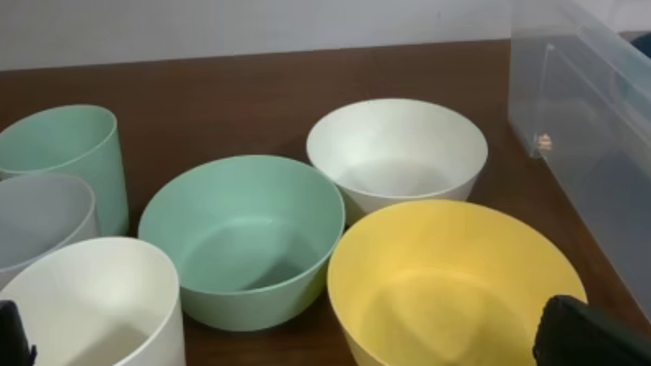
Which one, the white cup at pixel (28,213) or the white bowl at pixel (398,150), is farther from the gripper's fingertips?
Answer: The white bowl.
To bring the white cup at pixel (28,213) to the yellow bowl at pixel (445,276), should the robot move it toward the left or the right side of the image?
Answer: Right.
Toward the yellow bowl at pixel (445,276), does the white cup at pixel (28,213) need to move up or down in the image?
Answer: Down.
